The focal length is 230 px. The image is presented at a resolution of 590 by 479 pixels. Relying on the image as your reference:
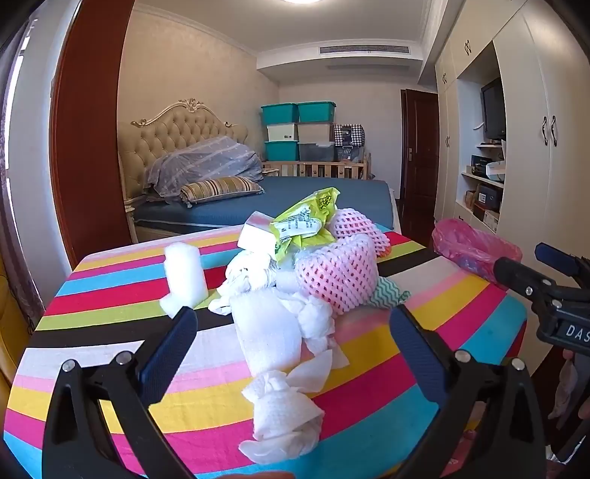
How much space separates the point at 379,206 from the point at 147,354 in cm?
139.9

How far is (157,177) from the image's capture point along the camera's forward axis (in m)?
1.533

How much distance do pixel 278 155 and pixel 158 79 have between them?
2335mm

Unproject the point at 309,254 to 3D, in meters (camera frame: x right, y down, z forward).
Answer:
(0.015, 0.016, 0.253)

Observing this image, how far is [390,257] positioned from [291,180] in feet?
6.201

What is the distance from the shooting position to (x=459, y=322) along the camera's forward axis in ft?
0.791

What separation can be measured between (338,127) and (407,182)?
155.3 cm

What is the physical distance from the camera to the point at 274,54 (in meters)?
2.995

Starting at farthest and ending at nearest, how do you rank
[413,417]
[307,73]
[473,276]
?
1. [307,73]
2. [473,276]
3. [413,417]

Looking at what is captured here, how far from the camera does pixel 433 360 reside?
0.209ft

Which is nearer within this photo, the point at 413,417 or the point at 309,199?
the point at 413,417

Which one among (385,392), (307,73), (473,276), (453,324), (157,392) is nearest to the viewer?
(157,392)

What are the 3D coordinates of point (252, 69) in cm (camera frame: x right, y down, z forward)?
(-71.6, -287.9, 309.7)

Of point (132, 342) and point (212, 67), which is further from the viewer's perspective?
point (212, 67)

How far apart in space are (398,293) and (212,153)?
6.764 ft

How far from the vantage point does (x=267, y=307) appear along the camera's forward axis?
0.205m

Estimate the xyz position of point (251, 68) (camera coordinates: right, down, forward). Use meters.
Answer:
(-0.720, -2.879, 3.076)

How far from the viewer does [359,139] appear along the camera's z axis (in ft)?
10.275

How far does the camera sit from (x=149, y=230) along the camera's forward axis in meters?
1.583

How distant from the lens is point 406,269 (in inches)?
14.84

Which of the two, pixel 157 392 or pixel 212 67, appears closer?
pixel 157 392

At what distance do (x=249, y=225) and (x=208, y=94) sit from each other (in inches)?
114.97

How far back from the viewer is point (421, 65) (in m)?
2.435
